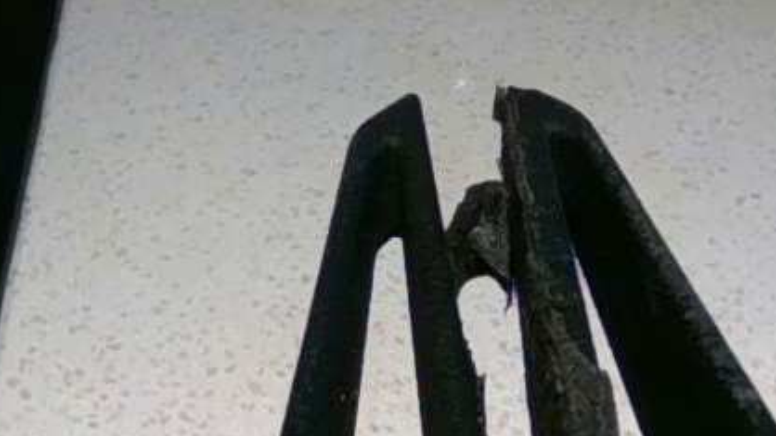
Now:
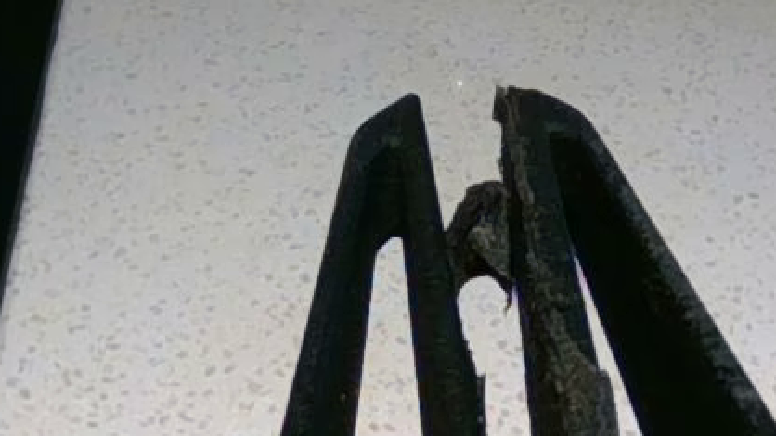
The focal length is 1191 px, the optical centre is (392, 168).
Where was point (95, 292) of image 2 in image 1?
[96, 292]
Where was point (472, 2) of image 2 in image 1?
[474, 2]
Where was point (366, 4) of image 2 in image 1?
[367, 4]
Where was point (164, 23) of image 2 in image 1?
[165, 22]
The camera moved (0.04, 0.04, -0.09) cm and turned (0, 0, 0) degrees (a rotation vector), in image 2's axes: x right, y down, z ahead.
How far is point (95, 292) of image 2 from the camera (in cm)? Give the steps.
Match in image 1: (96, 292)
Lens distortion: small
Corrected for the turn = (96, 292) rotated by (0, 0, 0) degrees = (96, 292)
Disparity in x = 96 - 95 = 1 px, too small to triangulate
Estimated depth ≈ 38.7 cm
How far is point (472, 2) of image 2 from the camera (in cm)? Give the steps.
Match in image 1: (474, 2)
Lens distortion: small
Corrected for the turn = (474, 2) rotated by (0, 0, 0) degrees = (474, 2)
Disparity in x = 474 - 472 = 2 px, too small to triangulate
Estimated depth ≈ 48.1 cm
